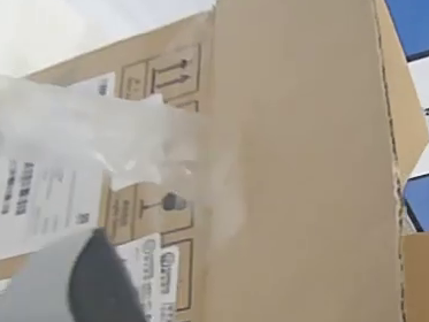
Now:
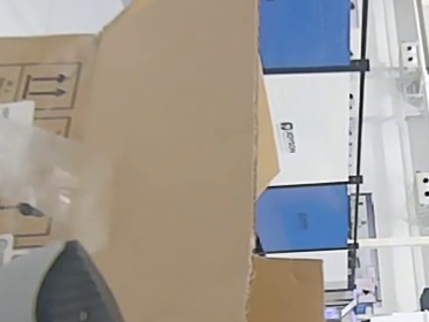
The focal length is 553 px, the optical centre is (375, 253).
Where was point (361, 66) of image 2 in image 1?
out of view
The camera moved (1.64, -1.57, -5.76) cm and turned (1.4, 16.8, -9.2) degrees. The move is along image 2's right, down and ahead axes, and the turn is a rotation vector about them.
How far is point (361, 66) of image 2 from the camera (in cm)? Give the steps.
Same point in image 1: out of view, so can't triangulate
Depth by eye ≈ 332.9 cm
